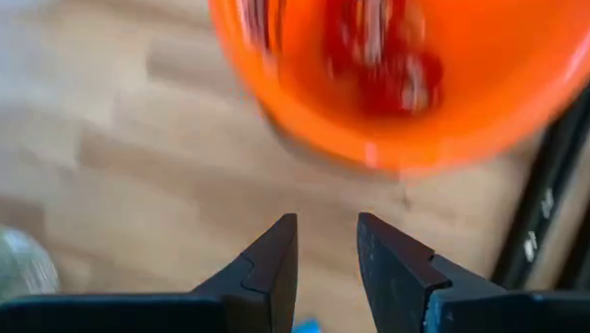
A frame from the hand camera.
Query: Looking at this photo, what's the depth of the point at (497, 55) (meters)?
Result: 0.180 m
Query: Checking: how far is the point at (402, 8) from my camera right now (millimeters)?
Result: 234 mm
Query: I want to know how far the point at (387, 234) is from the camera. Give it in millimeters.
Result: 86 mm
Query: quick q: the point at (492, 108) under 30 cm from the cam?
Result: Yes
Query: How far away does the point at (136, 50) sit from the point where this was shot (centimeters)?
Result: 27.0 cm
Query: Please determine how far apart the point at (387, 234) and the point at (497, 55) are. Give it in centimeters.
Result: 15.4 cm
